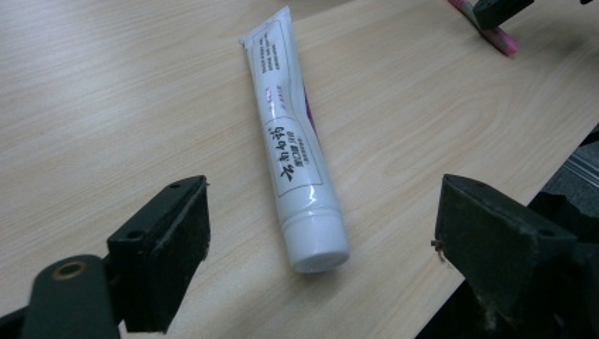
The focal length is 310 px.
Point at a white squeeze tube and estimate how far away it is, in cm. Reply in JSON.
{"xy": [308, 208], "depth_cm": 13.5}
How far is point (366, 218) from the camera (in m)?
0.166
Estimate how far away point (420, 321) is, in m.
0.137
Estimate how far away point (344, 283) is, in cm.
14.5
